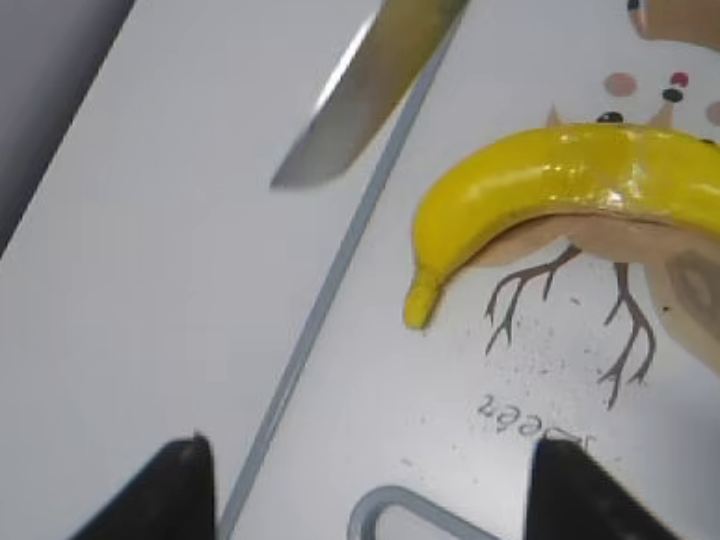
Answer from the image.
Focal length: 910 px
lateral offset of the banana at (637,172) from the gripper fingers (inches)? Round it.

With respect to the gripper tips, the lateral displacement of the banana at (637,172) is 4 in to the right.

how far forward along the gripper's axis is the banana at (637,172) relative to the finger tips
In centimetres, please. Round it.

The approach depth from the fingertips to the banana at (637,172) is about 24 cm.

